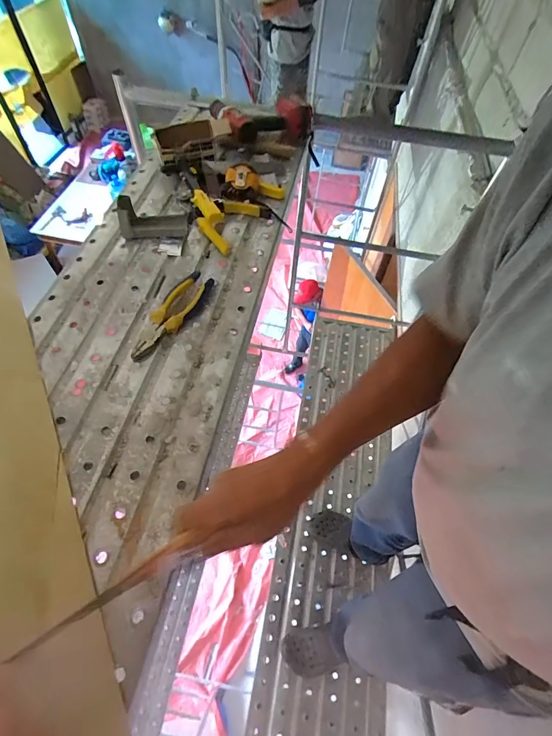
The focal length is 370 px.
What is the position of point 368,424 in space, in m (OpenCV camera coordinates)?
(0.101, 0.062, 0.398)

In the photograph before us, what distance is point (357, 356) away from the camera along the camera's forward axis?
5.225ft

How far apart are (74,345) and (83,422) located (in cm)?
14.2

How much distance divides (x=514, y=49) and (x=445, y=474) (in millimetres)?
1807

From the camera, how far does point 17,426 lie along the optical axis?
496 mm

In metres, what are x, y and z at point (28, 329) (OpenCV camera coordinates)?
(-0.421, -0.065, 0.622)

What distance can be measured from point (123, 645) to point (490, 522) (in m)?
0.410

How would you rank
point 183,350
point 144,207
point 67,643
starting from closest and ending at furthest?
point 67,643 < point 183,350 < point 144,207

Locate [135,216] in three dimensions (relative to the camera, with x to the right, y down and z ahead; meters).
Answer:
(-0.304, -0.327, 0.792)

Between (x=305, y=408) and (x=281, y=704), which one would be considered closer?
(x=281, y=704)

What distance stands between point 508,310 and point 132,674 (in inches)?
20.20

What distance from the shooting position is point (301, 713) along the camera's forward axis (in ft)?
3.257

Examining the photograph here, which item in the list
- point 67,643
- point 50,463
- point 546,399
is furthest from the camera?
point 50,463

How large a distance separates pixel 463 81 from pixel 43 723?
255.1 cm

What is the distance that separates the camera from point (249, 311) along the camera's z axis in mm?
671

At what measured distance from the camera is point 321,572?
1.167 m

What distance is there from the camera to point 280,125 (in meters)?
0.975

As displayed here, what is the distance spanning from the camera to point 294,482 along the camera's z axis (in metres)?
0.371

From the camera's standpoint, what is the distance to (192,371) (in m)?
0.593

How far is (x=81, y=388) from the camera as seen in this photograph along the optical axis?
0.569 meters

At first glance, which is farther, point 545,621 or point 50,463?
point 50,463

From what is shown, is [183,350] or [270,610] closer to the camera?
[183,350]

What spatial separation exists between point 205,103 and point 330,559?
144.5 cm
